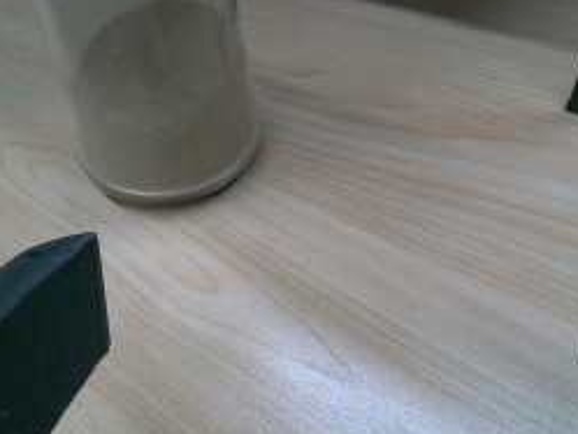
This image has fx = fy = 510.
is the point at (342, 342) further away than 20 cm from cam no
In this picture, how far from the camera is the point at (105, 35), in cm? 11.8
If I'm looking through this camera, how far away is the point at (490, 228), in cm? 13.9
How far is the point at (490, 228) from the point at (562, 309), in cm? 2.9
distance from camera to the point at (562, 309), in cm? 12.0
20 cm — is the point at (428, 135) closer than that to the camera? yes
